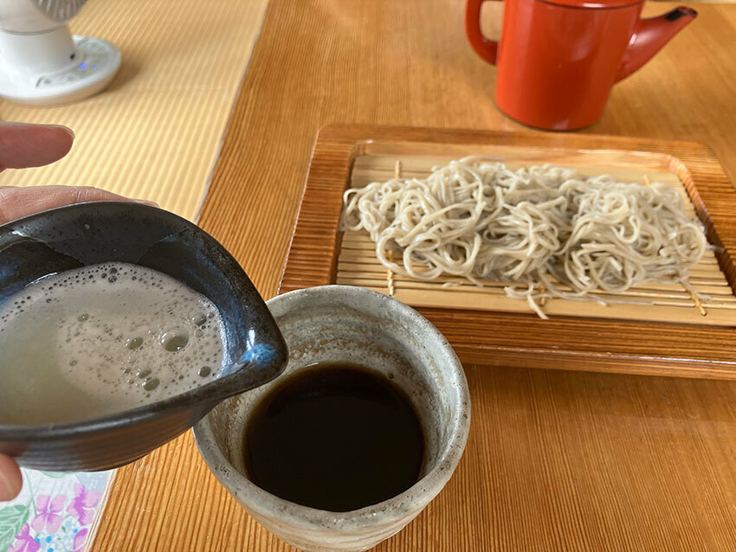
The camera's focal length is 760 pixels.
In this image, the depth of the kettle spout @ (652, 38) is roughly 0.436 m.
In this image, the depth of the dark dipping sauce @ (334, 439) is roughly 0.275 m.
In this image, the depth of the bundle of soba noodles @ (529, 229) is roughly 0.363 m.
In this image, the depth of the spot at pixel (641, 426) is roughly 0.316 m.
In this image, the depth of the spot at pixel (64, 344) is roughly 0.252 m.
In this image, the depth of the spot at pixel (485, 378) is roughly 0.330 m.
